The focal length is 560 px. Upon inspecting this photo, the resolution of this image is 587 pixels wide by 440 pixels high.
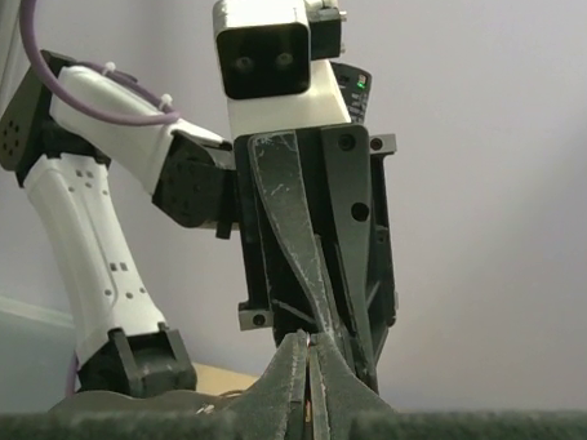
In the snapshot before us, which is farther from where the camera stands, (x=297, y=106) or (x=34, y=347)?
(x=34, y=347)

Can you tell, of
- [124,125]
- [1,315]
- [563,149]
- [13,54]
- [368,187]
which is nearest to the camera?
[368,187]

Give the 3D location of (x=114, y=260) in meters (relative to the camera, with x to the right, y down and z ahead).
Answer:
(-0.154, 0.035, 0.488)

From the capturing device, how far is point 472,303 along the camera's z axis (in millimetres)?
829

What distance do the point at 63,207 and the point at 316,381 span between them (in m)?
0.439

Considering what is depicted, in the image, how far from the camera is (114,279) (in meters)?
0.480

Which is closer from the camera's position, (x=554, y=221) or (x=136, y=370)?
(x=136, y=370)

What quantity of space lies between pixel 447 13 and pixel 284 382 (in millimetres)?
714

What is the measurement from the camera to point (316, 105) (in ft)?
0.899

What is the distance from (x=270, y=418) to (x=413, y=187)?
2.347 feet

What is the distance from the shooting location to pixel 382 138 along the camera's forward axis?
273 millimetres

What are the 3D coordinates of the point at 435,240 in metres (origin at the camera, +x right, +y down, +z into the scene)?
(0.204, 0.030, 0.798)

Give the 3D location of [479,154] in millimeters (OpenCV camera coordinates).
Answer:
(260, -92, 772)

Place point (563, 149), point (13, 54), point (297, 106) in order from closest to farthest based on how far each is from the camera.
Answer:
point (297, 106), point (13, 54), point (563, 149)

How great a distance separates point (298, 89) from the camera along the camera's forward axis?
271 millimetres

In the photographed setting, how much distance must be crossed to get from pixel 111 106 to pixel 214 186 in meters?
0.144

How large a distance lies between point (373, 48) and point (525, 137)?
9.87 inches

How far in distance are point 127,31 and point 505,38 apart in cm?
48.6

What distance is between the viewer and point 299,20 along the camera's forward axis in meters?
0.245

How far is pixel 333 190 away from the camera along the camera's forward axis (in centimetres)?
24.3

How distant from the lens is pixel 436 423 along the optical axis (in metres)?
0.034

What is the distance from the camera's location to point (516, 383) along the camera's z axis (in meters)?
0.871

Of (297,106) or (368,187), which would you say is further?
(297,106)
